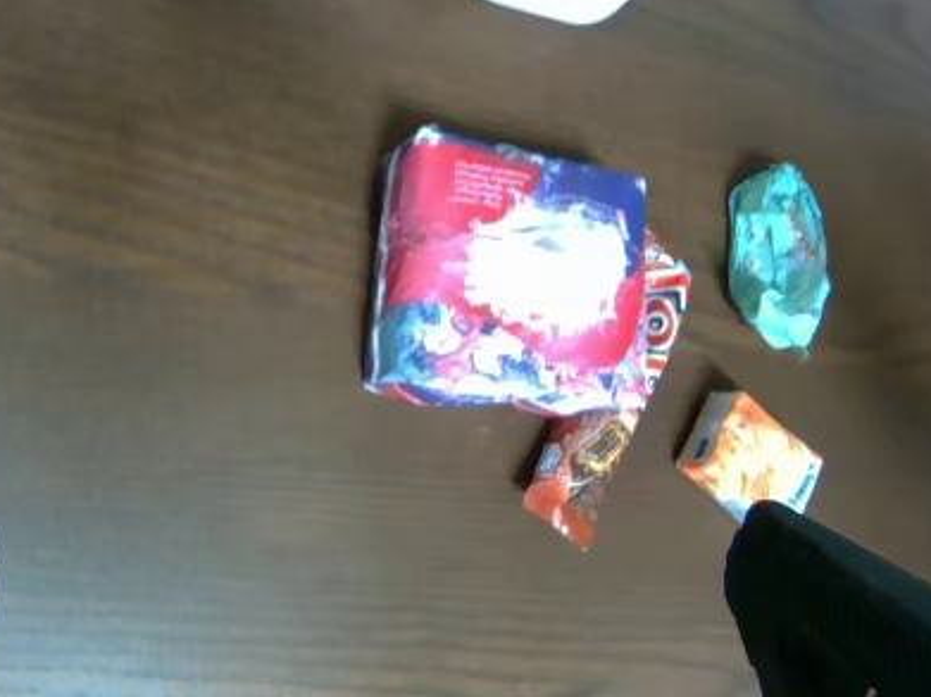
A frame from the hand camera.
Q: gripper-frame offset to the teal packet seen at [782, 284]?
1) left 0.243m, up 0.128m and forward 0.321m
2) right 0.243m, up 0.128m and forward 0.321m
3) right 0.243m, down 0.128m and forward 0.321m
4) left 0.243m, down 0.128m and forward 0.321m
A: 3
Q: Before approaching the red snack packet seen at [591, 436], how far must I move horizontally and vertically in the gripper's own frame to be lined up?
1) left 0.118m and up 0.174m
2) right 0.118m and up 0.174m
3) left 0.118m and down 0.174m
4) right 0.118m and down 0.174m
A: 4
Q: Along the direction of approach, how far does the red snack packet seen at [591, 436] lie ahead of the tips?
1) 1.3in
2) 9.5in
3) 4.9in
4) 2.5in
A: 2
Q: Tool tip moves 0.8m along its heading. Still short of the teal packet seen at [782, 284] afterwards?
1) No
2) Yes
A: 1
